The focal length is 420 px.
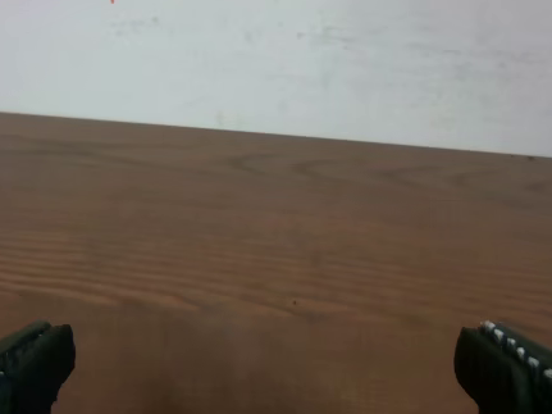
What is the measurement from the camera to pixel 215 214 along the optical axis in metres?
0.423

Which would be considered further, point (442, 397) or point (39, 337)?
point (442, 397)

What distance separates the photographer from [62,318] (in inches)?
11.71

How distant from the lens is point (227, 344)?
0.964ft

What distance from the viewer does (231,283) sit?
13.55 inches

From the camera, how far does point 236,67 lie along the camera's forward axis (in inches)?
21.88

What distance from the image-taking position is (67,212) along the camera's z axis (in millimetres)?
403

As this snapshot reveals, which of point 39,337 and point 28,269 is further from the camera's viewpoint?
point 28,269

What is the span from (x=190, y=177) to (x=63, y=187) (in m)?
0.135

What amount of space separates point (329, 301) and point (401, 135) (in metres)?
0.358

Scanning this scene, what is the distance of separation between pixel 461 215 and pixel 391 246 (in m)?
0.115

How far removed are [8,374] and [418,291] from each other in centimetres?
33.1

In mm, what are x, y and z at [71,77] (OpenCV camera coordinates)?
(-280, -177, 558)

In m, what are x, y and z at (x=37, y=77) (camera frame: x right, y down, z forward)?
(-0.326, -0.177, 0.557)

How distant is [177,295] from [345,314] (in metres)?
0.132

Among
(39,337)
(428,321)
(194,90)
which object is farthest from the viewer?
(194,90)

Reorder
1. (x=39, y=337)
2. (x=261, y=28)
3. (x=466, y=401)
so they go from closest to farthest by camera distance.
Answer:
(x=39, y=337)
(x=466, y=401)
(x=261, y=28)

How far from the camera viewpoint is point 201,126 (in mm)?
599

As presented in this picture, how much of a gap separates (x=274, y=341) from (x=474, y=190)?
35.4cm

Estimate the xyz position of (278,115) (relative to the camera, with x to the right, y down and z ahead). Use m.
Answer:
(0.004, -0.130, 0.594)

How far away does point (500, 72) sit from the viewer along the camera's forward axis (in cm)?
56.4

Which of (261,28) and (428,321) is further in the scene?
(261,28)

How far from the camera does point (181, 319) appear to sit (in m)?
0.307
